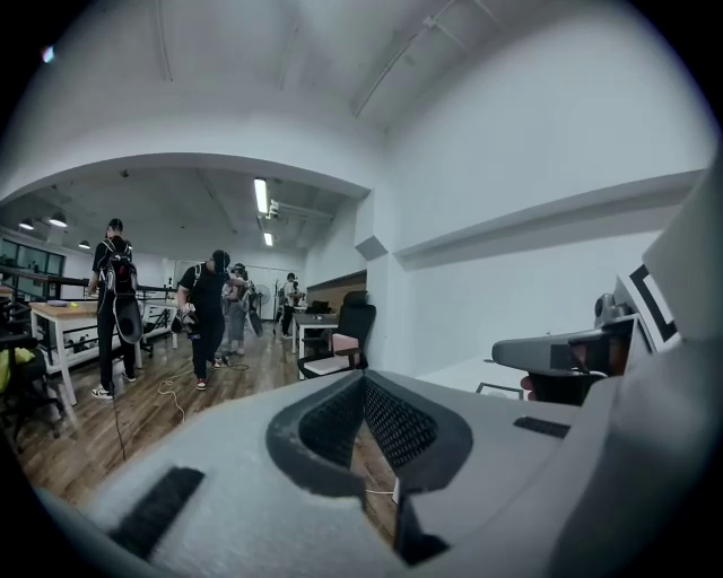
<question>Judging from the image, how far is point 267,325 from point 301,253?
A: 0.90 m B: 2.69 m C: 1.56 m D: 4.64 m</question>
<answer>B</answer>
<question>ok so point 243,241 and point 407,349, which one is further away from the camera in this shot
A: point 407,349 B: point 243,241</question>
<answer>B</answer>
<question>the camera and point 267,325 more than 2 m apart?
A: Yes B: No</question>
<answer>A</answer>
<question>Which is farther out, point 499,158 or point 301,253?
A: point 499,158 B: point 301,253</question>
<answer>B</answer>
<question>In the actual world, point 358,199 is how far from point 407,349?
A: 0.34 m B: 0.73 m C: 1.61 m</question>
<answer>C</answer>
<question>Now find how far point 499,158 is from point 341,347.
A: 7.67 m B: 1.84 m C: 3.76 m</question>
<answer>B</answer>
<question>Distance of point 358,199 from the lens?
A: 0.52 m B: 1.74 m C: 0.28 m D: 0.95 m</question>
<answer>B</answer>
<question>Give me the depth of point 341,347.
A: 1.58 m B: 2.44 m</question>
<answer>A</answer>
